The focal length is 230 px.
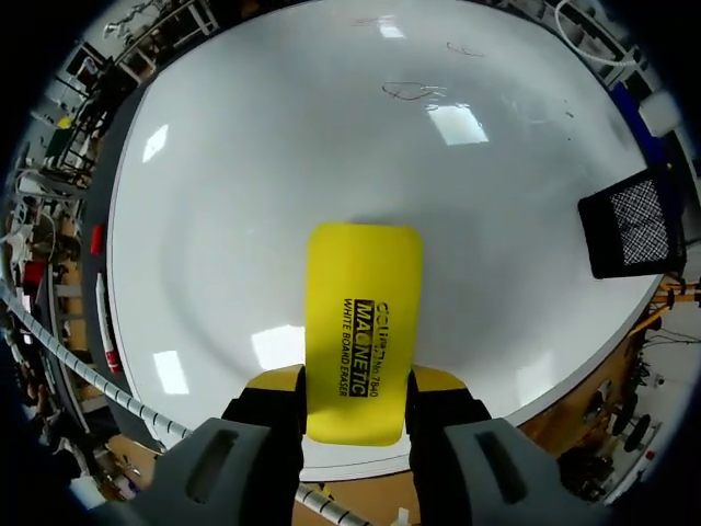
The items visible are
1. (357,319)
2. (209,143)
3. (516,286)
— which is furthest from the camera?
(209,143)

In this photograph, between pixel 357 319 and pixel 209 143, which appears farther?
pixel 209 143

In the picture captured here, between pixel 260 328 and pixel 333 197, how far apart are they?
0.093m

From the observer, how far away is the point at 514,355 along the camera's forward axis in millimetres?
121

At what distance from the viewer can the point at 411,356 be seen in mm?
89

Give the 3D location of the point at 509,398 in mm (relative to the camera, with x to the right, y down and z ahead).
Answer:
(109, 93, 118)

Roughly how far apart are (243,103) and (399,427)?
0.258m

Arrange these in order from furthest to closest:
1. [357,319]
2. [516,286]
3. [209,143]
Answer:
[209,143] > [516,286] > [357,319]

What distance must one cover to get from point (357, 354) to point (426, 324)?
0.056 meters

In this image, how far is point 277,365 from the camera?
13.0 centimetres

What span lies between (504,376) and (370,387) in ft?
0.337

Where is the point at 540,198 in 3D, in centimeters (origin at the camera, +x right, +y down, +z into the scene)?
(13.9, -5.2, 12.7)

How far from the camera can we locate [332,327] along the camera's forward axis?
0.288ft

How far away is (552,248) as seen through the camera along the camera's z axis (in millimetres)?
124

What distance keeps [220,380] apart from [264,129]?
0.189 m

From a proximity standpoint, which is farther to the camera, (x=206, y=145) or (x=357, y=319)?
(x=206, y=145)

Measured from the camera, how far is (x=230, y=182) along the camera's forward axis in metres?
0.142

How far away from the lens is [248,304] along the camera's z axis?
0.134 metres

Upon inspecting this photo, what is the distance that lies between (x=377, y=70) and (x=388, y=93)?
35 mm

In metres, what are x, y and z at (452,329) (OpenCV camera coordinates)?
(0.057, 0.036, 0.125)

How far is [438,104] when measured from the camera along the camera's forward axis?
13.8cm

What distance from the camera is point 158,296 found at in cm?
13.9
